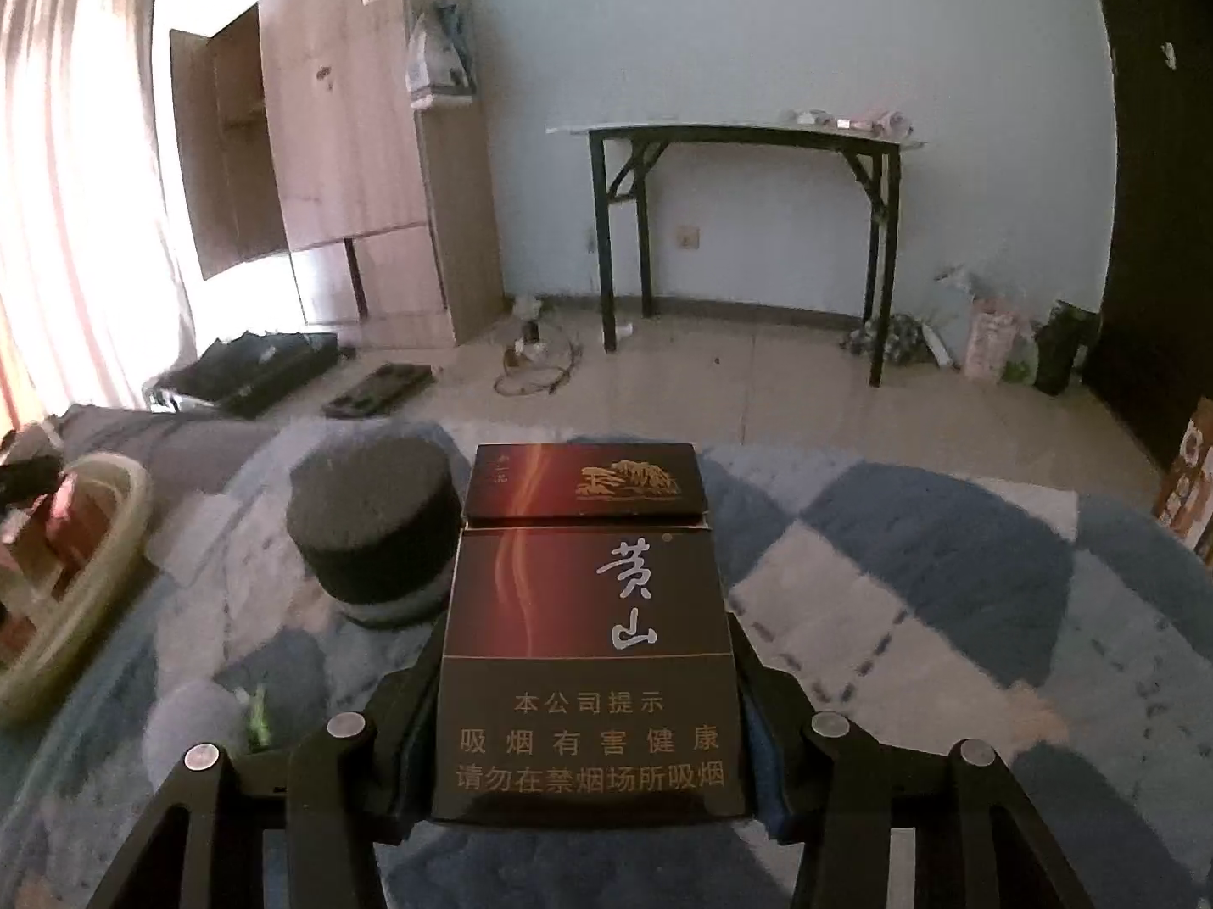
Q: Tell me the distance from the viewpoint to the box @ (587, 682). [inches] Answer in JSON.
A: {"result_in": 3.3}
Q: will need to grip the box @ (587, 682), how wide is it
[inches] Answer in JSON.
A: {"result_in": 2.0}
